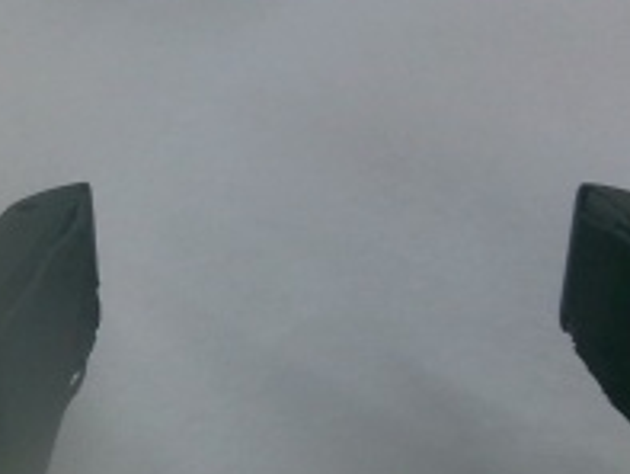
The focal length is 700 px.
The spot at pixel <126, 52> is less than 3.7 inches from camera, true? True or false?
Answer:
false
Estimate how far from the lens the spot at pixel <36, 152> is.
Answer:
Around 171 millimetres.
